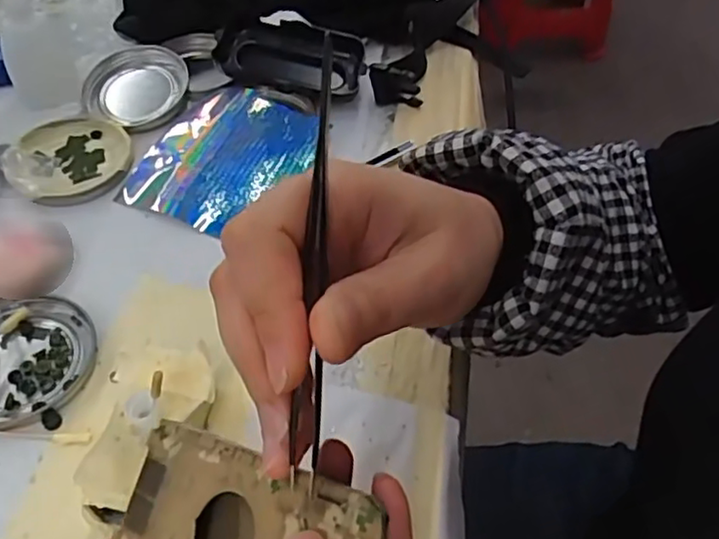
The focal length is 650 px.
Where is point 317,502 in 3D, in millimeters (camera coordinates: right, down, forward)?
(-12, 66, 186)

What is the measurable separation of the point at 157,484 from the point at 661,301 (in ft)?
0.959

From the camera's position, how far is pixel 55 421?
0.327 meters

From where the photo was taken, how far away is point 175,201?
0.427 meters

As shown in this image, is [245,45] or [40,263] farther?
[245,45]

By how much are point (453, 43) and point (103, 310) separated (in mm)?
361

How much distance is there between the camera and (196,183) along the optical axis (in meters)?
0.435

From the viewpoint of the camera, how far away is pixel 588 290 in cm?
31.3

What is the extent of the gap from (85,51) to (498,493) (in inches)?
18.60

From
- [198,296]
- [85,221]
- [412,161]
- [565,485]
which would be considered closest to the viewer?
[412,161]

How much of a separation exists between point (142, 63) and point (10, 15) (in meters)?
0.096

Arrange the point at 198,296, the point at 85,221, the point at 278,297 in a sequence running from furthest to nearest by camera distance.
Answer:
the point at 85,221 > the point at 198,296 > the point at 278,297

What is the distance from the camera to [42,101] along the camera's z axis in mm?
500

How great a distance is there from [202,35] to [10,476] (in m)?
0.375

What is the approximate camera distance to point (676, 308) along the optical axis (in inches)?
14.79

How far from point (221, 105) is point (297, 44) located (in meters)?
0.083

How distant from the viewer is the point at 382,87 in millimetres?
490

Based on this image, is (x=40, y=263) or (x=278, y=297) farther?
(x=40, y=263)

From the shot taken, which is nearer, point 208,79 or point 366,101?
point 366,101

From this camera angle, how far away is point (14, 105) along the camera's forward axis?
0.488 metres

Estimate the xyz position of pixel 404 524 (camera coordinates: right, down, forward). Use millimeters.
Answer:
(14, 76, 196)

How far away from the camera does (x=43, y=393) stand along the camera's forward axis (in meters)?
0.338

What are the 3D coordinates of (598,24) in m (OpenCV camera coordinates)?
(0.684, -0.702, 1.856)
